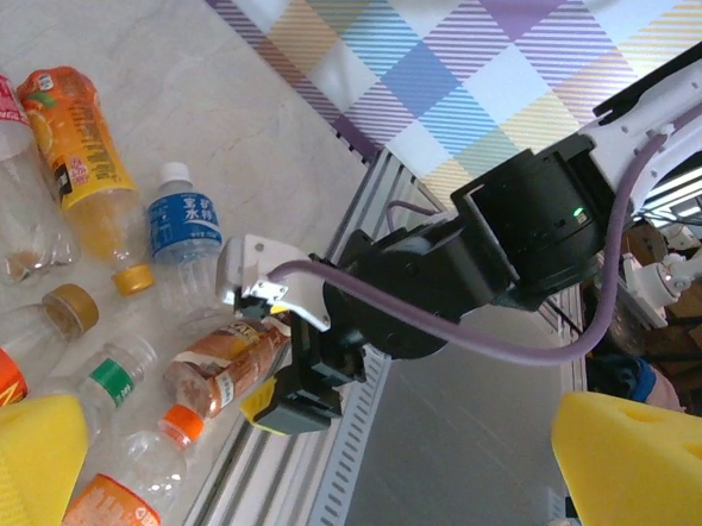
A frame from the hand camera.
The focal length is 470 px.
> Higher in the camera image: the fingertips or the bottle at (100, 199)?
the bottle at (100, 199)
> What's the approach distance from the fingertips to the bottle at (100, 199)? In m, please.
0.288 meters
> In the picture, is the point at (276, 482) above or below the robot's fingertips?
below
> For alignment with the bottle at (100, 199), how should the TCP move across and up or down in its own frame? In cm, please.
17.4 centimeters left / 6.2 centimeters down
